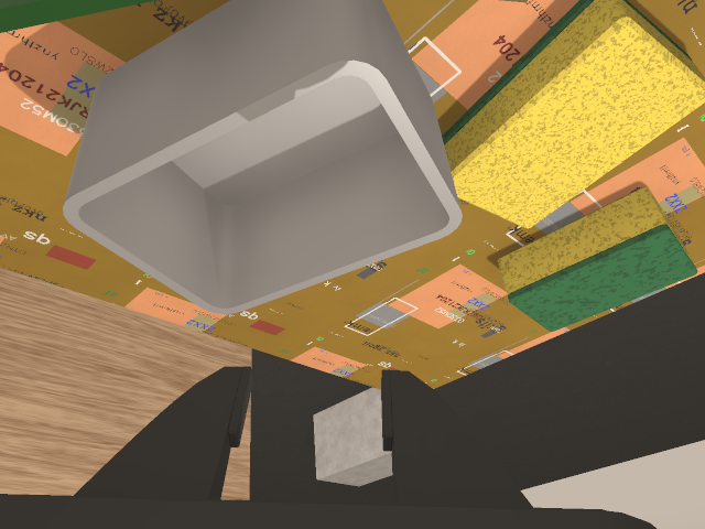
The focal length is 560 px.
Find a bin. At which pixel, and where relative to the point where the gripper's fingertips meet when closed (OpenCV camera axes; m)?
[273, 170], offset (-0.032, -0.081, 0.142)

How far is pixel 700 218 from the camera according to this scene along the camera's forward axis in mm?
376

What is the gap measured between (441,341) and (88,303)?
18.52 inches

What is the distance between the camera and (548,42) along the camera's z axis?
0.25 meters

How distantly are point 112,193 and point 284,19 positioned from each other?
0.11 metres

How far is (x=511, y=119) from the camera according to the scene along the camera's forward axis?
253mm

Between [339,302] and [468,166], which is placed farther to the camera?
[339,302]

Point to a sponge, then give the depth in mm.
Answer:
(571, 111), 250 mm

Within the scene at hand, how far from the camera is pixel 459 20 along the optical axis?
241 mm

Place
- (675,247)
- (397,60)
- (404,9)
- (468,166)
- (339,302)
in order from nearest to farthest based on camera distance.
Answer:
1. (397,60)
2. (404,9)
3. (468,166)
4. (675,247)
5. (339,302)

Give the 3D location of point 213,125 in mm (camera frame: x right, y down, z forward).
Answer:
(-46, -46, 186)

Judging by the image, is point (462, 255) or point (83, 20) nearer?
point (83, 20)

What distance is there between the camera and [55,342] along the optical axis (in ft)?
2.17

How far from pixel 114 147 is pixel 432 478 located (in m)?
0.17

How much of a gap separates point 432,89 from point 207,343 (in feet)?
2.09

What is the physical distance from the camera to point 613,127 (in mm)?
260

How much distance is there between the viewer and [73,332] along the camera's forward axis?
0.68 m

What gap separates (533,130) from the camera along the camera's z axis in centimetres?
25.8

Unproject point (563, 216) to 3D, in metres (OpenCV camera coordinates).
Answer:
(0.136, -0.031, 0.360)
